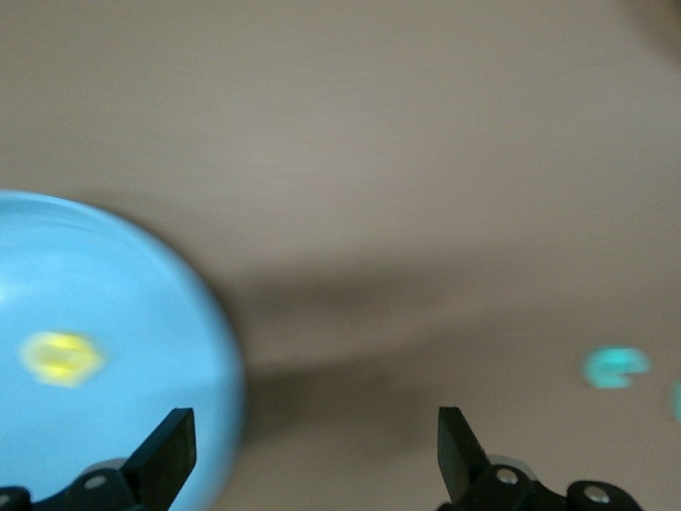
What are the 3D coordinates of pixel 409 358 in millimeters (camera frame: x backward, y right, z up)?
(-238, 38, -57)

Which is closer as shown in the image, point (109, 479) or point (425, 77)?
point (109, 479)

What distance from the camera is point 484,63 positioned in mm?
227

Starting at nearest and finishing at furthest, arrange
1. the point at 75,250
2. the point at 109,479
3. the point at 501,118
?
the point at 109,479
the point at 75,250
the point at 501,118

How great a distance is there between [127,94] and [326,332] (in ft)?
0.542

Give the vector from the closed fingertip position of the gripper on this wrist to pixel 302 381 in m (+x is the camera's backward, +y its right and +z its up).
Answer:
(-0.070, -0.013, -0.007)

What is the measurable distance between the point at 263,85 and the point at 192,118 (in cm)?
4.2

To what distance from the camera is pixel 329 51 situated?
0.721 ft

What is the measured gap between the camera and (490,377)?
0.243 m

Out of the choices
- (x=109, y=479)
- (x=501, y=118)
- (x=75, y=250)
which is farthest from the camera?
(x=501, y=118)

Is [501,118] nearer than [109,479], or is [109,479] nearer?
[109,479]

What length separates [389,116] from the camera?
225 mm

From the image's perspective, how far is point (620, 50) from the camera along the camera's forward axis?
232mm

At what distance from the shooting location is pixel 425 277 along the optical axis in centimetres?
23.5

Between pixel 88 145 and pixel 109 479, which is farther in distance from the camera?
pixel 88 145

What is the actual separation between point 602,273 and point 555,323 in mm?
41

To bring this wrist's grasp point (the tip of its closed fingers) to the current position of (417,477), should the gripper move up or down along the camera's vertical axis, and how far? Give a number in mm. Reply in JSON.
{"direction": "down", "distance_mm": 68}

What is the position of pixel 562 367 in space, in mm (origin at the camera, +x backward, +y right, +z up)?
(-247, 132, -65)

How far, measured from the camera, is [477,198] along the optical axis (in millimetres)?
233

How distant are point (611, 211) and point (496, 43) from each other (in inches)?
4.63

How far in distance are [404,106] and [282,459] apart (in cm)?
21.1

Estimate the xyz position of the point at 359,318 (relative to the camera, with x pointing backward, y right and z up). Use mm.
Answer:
(-234, 9, -33)

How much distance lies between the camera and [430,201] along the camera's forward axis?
23.1 centimetres

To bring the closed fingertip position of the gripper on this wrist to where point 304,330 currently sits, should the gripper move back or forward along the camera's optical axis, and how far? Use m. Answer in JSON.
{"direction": "forward", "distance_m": 0.068}

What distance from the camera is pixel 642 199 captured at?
241mm

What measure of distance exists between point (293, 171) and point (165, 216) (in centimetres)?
7.3

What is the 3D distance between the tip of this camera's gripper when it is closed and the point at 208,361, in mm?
79
